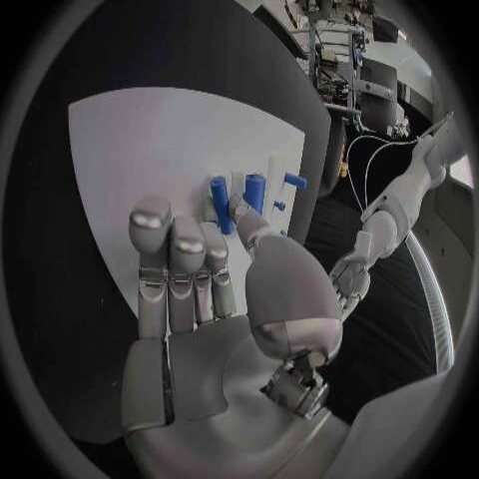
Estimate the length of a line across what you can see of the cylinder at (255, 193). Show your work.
Actual size ≈ 2.4 cm
Opposite edges: (244, 192), (264, 194)
Size in the image = √((264 − 244)² + (194 − 192)²) = 20 px
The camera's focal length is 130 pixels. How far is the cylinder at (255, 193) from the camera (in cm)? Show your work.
Distance = focal length × actual size / size in the image = 130 × 2.4 / 20 = 15.6 cm
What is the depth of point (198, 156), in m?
0.112
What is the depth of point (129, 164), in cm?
7.4
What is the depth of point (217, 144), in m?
0.121
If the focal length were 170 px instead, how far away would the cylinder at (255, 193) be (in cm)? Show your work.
Distance = focal length × actual size / size in the image = 170 × 2.4 / 20 = 20.4 cm
